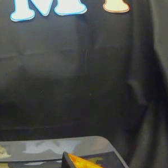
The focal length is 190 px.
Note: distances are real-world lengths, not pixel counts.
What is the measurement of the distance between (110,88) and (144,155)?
1.624ft

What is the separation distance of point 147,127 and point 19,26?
0.901 m

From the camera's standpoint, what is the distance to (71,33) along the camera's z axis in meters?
0.839

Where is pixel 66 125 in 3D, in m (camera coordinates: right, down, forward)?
(-0.079, 0.235, 0.910)

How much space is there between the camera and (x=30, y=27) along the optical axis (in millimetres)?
775

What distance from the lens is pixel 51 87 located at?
844 mm

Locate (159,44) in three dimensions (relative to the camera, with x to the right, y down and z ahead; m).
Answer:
(0.377, -0.206, 0.826)

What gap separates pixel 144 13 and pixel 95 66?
449mm

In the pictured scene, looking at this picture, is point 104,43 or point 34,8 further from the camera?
point 104,43

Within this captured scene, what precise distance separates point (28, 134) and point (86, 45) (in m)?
0.571

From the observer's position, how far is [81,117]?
92.9 cm

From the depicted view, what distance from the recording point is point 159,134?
0.908m

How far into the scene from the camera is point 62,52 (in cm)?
83.6

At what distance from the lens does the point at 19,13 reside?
75.0 cm

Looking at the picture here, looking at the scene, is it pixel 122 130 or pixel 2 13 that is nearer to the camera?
pixel 2 13

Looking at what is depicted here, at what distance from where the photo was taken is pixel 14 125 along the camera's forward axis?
0.828 metres

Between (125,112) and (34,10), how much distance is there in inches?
30.25

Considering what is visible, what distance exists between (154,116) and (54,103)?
21.90 inches

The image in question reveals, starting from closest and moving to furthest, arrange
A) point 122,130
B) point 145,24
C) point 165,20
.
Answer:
1. point 165,20
2. point 145,24
3. point 122,130

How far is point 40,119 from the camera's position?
2.821 ft

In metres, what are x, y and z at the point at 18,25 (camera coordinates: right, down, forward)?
(-0.279, -0.303, 0.758)

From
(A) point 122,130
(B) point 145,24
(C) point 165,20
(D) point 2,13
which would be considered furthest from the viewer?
(A) point 122,130

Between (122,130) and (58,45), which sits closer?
(58,45)
